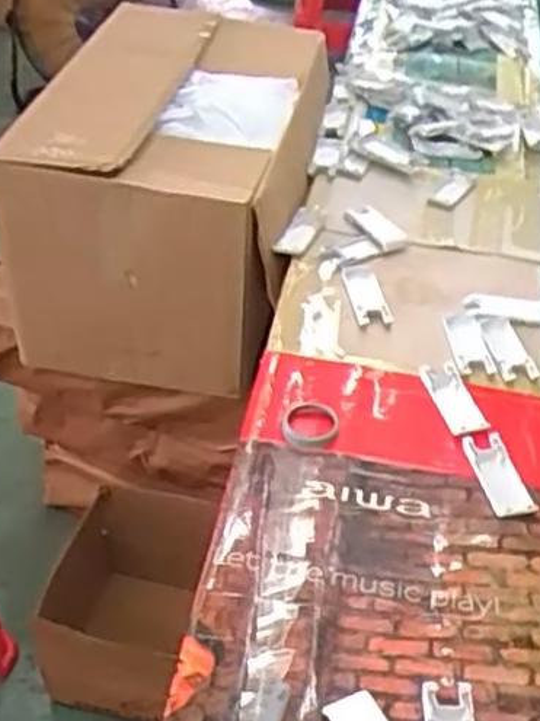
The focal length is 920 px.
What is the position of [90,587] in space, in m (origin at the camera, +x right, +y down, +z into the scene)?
(-0.328, 0.416, 1.664)

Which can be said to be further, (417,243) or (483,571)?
(417,243)

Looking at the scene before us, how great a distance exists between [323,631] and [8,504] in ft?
3.918

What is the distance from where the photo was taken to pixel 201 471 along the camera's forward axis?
1.544m

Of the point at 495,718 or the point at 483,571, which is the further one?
the point at 483,571

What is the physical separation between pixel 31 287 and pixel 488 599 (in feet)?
2.695

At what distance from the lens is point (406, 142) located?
1405mm

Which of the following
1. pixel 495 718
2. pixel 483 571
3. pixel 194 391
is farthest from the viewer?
pixel 194 391

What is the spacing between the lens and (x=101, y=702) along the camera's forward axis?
141.7cm

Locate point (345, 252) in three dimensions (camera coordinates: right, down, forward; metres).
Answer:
(0.097, -0.137, 1.188)

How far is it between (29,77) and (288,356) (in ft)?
6.690

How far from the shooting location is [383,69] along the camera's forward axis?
1747 millimetres

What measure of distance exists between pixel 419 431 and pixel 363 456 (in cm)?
6.9

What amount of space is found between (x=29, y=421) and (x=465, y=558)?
1.075 meters

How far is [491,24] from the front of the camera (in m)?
1.773

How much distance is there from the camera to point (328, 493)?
87.4cm

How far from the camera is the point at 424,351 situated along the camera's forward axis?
1.032m

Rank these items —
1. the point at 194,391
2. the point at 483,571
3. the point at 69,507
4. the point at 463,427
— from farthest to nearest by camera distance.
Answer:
the point at 69,507 → the point at 194,391 → the point at 463,427 → the point at 483,571

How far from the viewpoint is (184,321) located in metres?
1.285

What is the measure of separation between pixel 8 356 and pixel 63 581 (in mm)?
469

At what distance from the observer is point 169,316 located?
4.213ft

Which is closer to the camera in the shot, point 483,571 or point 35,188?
point 483,571

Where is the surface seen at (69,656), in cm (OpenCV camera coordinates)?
(-29.5, 43.3, 132.5)
